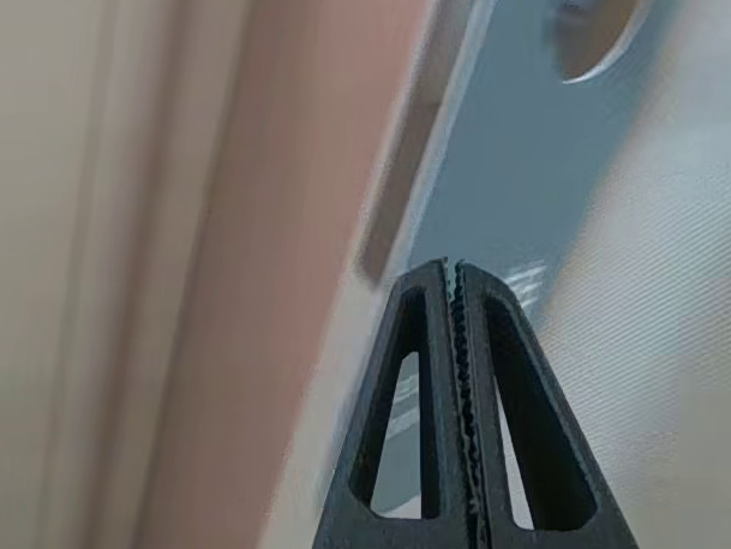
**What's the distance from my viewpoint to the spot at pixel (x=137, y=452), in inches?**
28.6 inches.

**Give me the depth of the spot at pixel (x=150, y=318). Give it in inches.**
26.5 inches.

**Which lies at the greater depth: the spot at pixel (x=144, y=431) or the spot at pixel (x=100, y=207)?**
The spot at pixel (x=144, y=431).

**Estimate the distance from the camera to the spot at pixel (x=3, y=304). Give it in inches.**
23.9 inches.

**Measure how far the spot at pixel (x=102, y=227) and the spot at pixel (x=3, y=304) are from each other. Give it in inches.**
3.8 inches.

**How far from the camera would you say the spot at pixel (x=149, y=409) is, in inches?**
28.0 inches.

